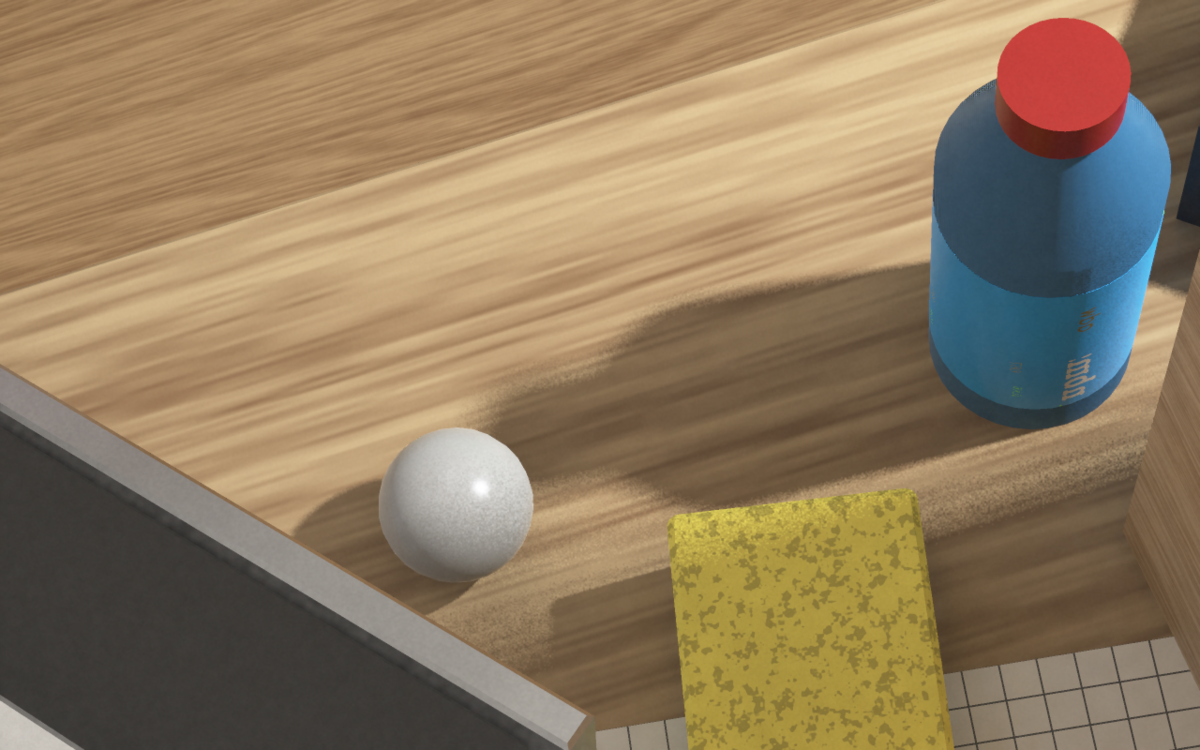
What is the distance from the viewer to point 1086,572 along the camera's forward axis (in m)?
0.62

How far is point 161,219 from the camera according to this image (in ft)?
5.15

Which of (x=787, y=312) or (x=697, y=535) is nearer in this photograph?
(x=697, y=535)

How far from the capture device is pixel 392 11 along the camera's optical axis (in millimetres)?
1616

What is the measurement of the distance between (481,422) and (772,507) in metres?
0.10

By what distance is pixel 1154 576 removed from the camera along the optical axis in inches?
23.67

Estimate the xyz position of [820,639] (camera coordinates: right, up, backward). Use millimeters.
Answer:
(56, -68, -576)

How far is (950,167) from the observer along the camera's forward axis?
550 millimetres

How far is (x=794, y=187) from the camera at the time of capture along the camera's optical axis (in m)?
0.67

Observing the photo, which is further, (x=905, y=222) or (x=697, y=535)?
(x=905, y=222)

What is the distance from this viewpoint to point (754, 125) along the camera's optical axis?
0.68m

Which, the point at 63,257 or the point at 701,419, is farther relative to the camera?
the point at 63,257

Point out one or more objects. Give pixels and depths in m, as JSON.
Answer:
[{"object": "bottle", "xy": [1044, 229], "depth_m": 0.535}]

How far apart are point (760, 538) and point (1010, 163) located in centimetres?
12.3

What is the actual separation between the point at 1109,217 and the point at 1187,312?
0.182ft

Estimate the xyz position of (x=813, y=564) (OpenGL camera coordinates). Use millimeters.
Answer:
(55, -49, -584)

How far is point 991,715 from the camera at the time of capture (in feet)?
1.98

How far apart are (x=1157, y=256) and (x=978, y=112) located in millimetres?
132
